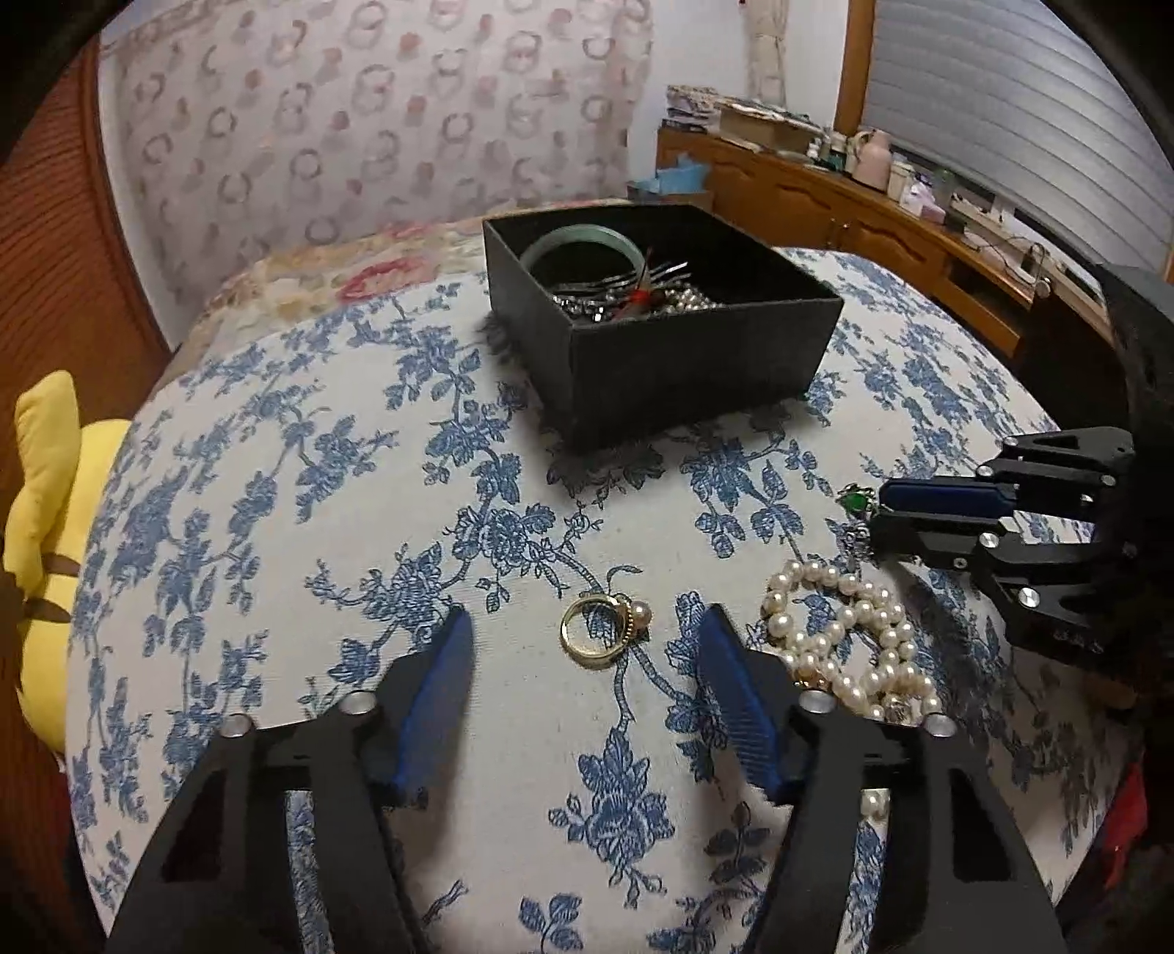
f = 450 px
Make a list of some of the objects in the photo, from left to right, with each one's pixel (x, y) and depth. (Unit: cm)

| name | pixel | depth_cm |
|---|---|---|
| black box | [609, 384] | 14.9 |
| gold pearl ring | [633, 617] | 12.8 |
| cardboard box | [704, 200] | 154.0 |
| wooden cabinet | [734, 184] | 143.0 |
| wooden cabinet | [799, 213] | 123.3 |
| wooden cabinet | [882, 239] | 99.1 |
| white pearl necklace | [894, 690] | 11.0 |

